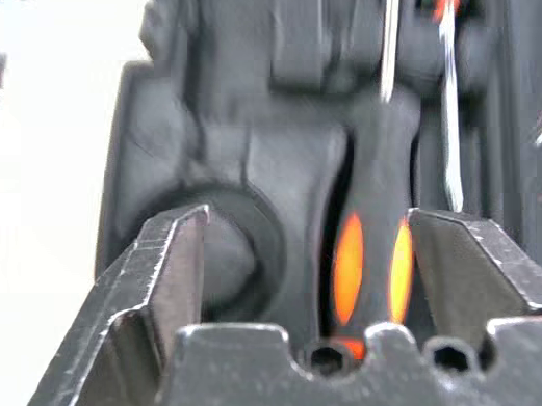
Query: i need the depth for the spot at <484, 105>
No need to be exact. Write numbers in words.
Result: fourteen centimetres
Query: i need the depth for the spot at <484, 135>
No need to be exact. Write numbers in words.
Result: fourteen centimetres
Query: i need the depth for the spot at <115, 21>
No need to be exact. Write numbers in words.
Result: nineteen centimetres
